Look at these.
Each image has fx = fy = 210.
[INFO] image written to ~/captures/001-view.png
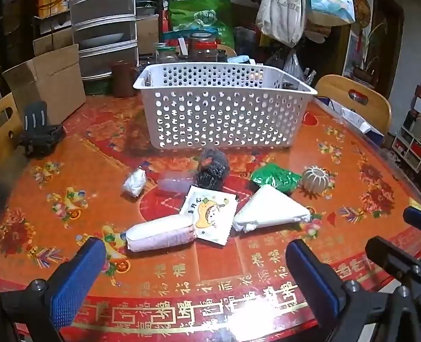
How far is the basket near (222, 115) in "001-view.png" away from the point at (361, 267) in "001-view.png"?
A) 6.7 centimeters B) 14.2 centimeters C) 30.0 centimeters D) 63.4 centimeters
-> C) 30.0 centimeters
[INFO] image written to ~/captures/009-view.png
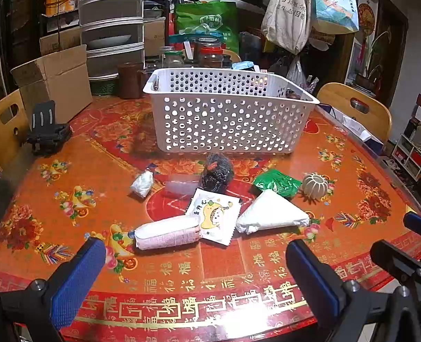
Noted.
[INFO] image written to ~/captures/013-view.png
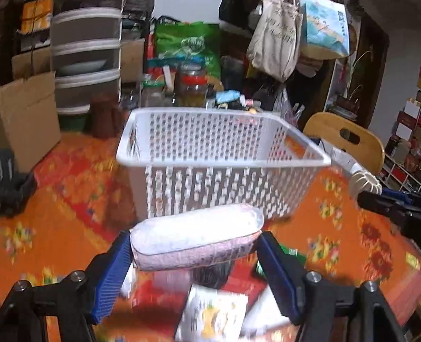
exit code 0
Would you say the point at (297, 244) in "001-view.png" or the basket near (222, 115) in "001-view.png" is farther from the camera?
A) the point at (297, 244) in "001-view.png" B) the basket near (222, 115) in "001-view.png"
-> B) the basket near (222, 115) in "001-view.png"
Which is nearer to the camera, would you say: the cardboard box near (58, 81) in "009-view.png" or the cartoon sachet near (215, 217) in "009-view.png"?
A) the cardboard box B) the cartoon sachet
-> B) the cartoon sachet
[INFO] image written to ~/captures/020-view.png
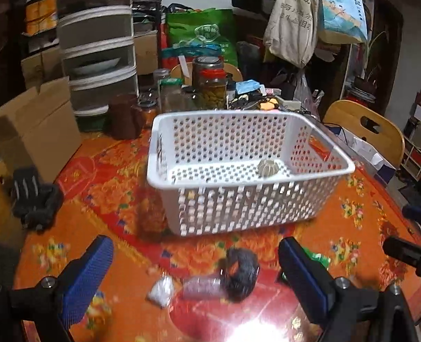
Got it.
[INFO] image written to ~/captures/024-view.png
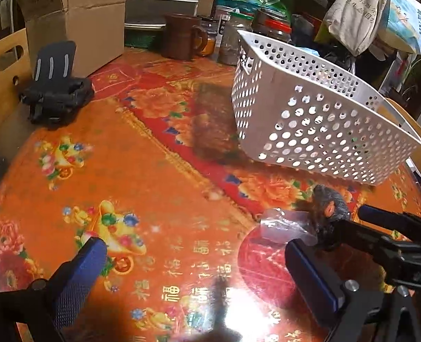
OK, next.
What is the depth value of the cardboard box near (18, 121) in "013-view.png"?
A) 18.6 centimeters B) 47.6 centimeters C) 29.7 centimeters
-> C) 29.7 centimeters
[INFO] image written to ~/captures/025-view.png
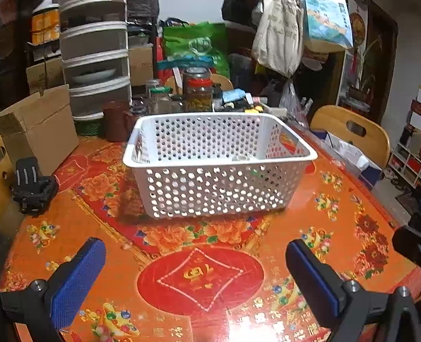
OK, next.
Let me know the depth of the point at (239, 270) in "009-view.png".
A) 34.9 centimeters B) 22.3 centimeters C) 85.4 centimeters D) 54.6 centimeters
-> B) 22.3 centimeters
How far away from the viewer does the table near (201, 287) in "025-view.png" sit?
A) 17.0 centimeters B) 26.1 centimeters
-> B) 26.1 centimeters
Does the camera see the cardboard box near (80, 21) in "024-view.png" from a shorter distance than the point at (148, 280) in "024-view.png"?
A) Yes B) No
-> B) No
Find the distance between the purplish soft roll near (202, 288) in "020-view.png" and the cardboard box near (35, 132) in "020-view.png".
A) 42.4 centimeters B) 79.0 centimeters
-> A) 42.4 centimeters
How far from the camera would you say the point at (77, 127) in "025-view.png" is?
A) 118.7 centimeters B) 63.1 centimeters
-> B) 63.1 centimeters
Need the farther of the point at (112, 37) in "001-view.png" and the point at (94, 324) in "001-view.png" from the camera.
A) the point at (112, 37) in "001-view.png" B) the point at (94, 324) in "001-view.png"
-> A) the point at (112, 37) in "001-view.png"
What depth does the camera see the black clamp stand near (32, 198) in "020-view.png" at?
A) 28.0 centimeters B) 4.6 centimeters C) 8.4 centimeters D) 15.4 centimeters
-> A) 28.0 centimeters
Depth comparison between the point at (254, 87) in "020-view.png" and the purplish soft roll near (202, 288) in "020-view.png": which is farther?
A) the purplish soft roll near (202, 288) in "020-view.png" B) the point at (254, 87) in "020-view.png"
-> B) the point at (254, 87) in "020-view.png"
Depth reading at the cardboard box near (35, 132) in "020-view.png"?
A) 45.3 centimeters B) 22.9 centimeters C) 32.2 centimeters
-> C) 32.2 centimeters
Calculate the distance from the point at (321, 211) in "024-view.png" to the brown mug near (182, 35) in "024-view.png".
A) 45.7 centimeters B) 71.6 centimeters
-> A) 45.7 centimeters
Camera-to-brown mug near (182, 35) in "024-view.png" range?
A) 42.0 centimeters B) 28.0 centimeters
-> A) 42.0 centimeters
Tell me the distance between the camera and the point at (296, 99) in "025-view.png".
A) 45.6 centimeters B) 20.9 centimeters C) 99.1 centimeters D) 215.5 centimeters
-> C) 99.1 centimeters
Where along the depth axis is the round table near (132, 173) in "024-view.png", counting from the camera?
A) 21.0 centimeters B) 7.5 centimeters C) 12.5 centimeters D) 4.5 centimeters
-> A) 21.0 centimeters
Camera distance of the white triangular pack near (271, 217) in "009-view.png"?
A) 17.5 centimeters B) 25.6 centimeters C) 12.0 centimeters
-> B) 25.6 centimeters
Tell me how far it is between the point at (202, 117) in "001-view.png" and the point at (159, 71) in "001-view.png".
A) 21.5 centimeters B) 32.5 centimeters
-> A) 21.5 centimeters
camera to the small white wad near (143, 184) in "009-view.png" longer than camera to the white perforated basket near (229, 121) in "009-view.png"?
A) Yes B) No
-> B) No
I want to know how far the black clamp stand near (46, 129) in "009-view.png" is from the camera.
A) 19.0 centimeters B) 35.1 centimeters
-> B) 35.1 centimeters
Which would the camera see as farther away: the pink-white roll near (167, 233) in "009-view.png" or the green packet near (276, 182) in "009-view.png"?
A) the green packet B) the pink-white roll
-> A) the green packet
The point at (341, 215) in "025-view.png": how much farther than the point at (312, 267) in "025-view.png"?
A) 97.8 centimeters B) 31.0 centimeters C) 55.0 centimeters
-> B) 31.0 centimeters
